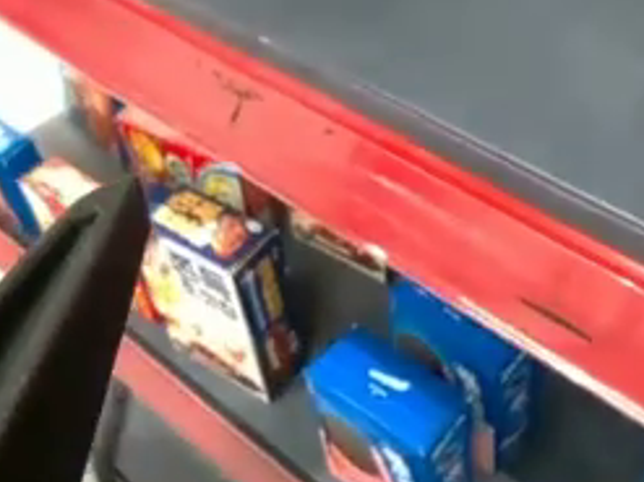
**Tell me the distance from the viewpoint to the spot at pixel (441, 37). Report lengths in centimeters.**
28.3

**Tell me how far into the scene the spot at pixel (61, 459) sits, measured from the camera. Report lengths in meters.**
0.096

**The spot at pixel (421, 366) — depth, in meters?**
0.529

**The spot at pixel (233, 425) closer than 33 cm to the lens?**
No

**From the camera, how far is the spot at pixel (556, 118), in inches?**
9.8

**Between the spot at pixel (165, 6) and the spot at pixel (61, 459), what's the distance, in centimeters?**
24.4

